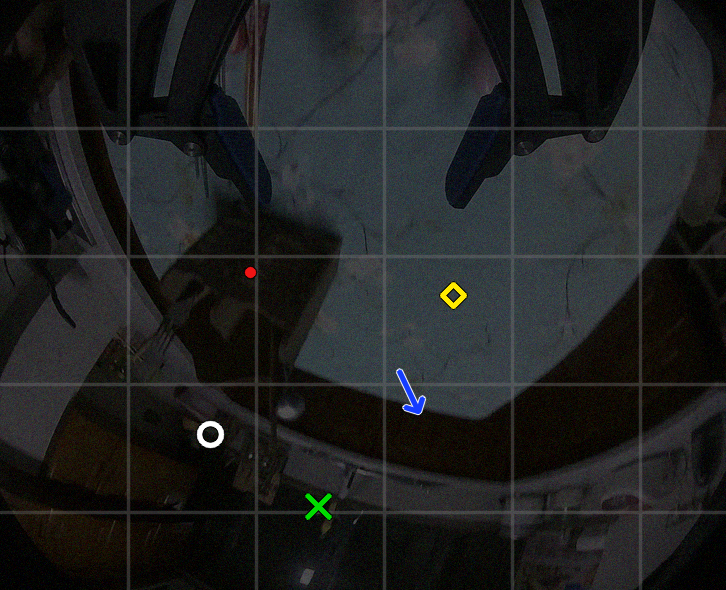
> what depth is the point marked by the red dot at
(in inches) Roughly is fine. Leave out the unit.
10
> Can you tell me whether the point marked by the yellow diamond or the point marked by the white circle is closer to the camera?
point marked by the yellow diamond
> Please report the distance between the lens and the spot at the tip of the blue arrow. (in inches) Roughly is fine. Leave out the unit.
49
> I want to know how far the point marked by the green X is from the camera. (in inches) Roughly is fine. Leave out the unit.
51
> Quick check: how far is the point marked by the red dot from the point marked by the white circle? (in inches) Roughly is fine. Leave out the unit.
73
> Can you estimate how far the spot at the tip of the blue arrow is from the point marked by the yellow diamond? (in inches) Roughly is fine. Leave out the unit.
46
